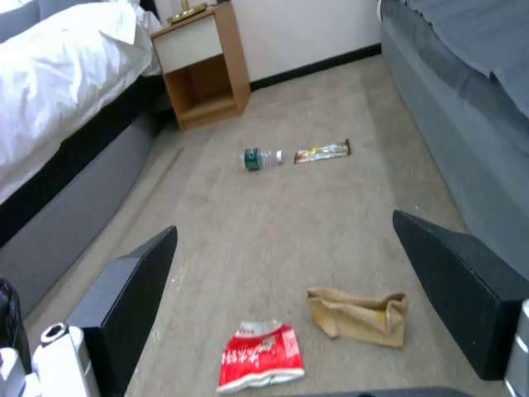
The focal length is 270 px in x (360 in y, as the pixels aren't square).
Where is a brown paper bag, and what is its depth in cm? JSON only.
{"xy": [370, 320], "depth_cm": 48.5}
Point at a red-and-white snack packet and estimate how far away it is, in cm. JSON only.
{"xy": [262, 356], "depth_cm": 52.4}
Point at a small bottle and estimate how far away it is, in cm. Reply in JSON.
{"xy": [256, 159], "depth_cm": 104.5}
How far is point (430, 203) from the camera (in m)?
0.69
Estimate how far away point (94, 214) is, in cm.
106.8
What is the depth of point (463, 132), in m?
0.50
